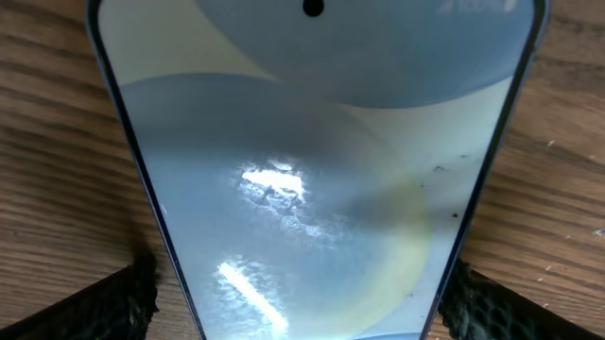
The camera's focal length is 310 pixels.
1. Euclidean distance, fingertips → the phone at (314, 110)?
58 millimetres.
